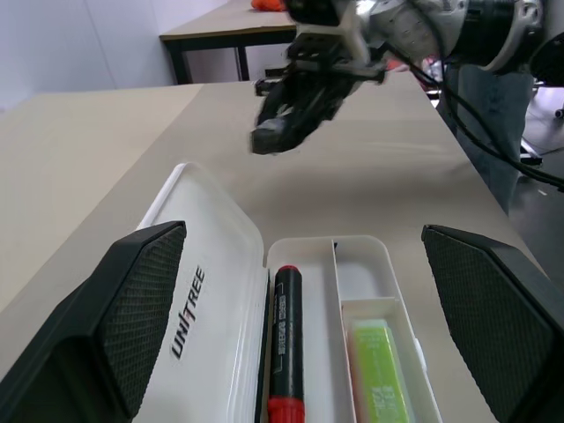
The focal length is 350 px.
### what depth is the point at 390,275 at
Somewhere near 24.6 cm.

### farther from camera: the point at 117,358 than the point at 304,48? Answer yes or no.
No

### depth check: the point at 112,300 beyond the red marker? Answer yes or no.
No

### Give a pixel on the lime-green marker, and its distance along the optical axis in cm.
380,374, 19.3 cm

